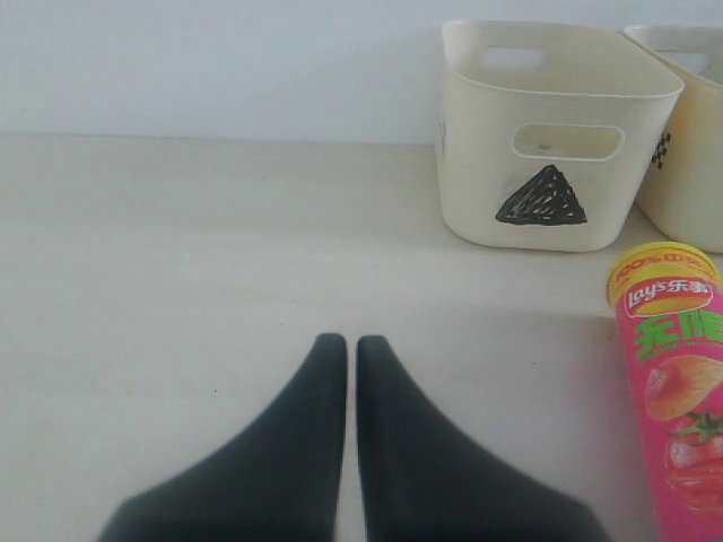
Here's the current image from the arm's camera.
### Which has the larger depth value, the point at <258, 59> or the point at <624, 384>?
The point at <258, 59>.

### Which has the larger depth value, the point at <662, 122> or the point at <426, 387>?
The point at <662, 122>.

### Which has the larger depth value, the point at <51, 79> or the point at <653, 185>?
The point at <51, 79>.

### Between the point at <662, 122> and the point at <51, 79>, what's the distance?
24.8 inches.

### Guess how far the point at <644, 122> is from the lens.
16.4 inches.

